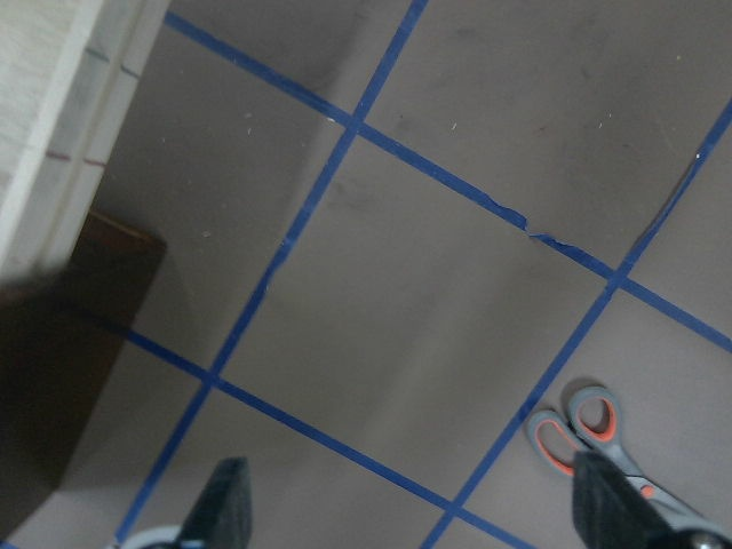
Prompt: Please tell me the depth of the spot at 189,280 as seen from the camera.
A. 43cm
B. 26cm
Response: A

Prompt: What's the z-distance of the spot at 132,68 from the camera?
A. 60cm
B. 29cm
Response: B

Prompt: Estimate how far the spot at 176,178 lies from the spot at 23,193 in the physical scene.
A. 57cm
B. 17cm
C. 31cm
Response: B

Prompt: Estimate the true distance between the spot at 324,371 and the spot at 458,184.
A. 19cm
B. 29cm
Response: A

